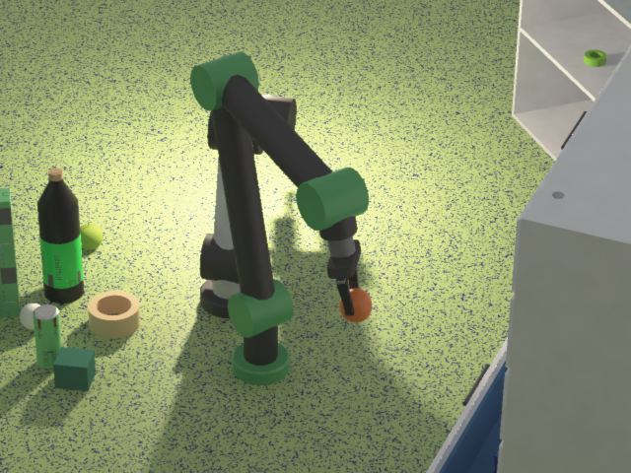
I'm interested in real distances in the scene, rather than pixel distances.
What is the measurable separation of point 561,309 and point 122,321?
1.271 metres

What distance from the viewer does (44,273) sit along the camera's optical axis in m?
4.271

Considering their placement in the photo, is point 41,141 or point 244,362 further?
point 41,141

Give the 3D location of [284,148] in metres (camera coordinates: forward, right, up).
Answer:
(3.667, -0.058, 0.165)

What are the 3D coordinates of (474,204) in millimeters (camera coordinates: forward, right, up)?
(4654, 377, 76)

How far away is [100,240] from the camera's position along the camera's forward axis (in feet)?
14.609

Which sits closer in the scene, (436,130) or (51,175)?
(51,175)

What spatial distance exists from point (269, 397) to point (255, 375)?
5.5cm

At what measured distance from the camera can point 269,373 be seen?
4.038m

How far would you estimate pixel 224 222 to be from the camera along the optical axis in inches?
164.74

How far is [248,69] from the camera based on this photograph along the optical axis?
12.524 feet

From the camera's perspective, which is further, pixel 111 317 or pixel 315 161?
pixel 111 317

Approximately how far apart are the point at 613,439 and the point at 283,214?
1498mm

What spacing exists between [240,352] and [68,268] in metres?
0.443

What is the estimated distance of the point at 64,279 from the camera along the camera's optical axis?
425.9 centimetres

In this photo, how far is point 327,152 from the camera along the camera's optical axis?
4851 mm

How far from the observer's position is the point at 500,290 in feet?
14.287
